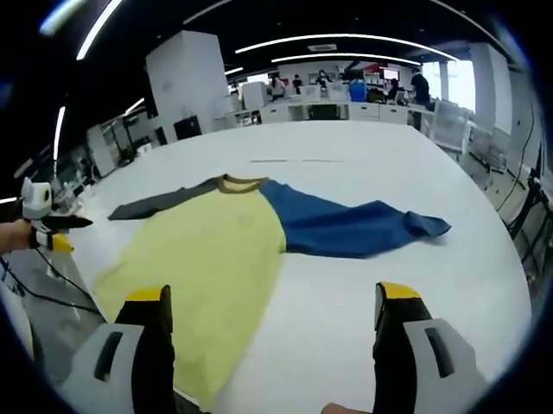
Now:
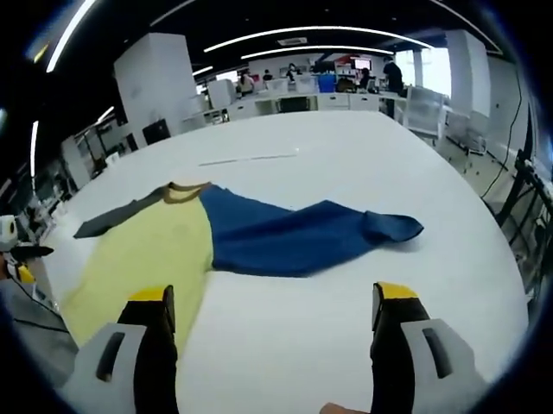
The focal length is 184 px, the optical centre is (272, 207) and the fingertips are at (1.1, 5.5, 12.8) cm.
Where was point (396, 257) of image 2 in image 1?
[431, 249]
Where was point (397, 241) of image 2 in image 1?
[432, 235]
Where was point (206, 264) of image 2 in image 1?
[280, 247]
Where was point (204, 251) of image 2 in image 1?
[275, 236]
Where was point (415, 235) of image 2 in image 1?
[445, 231]
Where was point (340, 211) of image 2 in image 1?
[388, 210]
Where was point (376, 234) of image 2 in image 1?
[416, 228]
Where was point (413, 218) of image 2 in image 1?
[442, 219]
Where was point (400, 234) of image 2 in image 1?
[434, 230]
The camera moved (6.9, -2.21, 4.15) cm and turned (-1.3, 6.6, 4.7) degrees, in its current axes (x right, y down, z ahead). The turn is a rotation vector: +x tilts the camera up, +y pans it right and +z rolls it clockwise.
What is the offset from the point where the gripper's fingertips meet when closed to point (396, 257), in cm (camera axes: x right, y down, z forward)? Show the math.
Same point in image 1: (431, 249)
Lens distortion: large, but it mostly cancels out here
With the camera's turn undone = (431, 249) rotated by (1.3, -6.6, -4.7) degrees = (399, 230)
Parallax in y = 230 - 257 = -27 px
Pixels from centre = 230 - 207 = 23 px
Depth = (focal length * move down - pixels from centre * move ahead) / parallax = (184 * (-2.21) - 23 * 4.15) / (-27) = (-406.64 - 95.45) / (-27) = -502.09 / (-27) = 18.6 cm
Right of the camera ~ 15.5 cm
Down from the camera ~ 6.3 cm
From the fingertips = (right, down, depth) - fingertips = (15.5, 6.3, 18.6) - (1.1, 5.5, 12.8) = (14.4, 0.8, 5.8) cm
Between the fingers? no
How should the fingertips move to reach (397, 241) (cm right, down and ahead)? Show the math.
Same point in image 1: (432, 235)
Lens distortion: large, but it mostly cancels out here
With the camera's turn undone = (432, 235) rotated by (1.3, -6.6, -4.7) degrees = (399, 217)
Parallax in y = 217 - 241 = -24 px
Pixels from centre = 217 - 207 = 10 px
Depth = (focal length * move down - pixels from centre * move ahead) / parallax = (184 * (-2.21) - 10 * 4.15) / (-24) = (-406.64 - 41.5) / (-24) = -448.14 / (-24) = 18.7 cm
Right of the camera ~ 15.6 cm
Down from the camera ~ 4.2 cm
From the fingertips = (right, down, depth) - fingertips = (15.6, 4.2, 18.7) - (1.1, 5.5, 12.8) = (14.5, -1.3, 5.9) cm
Between the fingers? no
